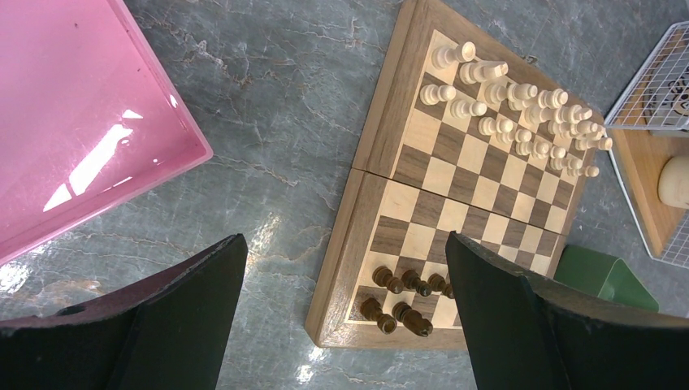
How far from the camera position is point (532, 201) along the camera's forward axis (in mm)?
364

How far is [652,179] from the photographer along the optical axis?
1.662 feet

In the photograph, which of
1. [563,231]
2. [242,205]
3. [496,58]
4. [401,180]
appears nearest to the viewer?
[242,205]

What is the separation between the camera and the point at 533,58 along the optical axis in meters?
0.35

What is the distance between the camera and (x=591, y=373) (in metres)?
0.06

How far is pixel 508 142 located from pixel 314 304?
225 millimetres

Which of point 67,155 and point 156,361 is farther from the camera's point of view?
point 67,155

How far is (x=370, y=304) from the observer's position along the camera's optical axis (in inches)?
11.19

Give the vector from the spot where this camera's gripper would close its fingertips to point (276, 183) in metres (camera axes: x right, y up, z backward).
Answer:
(-0.053, 0.028, -0.111)

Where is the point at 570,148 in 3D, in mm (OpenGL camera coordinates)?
(240, 52, -379)

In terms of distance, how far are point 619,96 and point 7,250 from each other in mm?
599

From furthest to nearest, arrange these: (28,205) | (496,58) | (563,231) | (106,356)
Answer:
(563,231) > (496,58) > (28,205) > (106,356)

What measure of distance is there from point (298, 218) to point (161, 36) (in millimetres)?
150

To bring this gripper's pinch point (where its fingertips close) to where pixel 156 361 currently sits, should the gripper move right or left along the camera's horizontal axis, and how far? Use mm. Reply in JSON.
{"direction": "left", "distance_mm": 42}

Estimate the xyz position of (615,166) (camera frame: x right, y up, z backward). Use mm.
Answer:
(360, 40, -471)

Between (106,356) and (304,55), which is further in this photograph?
(304,55)

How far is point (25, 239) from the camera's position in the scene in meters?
0.16

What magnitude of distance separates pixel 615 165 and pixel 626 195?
0.214 ft

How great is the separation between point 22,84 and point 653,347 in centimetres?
26.5

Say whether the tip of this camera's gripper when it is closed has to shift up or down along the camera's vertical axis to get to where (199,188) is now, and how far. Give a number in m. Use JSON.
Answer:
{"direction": "up", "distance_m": 0.023}

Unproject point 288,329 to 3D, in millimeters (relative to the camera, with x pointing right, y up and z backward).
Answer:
(-51, -110, -287)

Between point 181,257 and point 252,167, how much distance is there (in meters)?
0.08

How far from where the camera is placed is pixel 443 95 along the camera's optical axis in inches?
10.07

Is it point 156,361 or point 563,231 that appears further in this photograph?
point 563,231

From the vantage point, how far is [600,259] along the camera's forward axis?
41.6 centimetres

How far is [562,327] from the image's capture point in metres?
0.07

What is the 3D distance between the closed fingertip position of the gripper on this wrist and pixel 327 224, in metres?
0.14
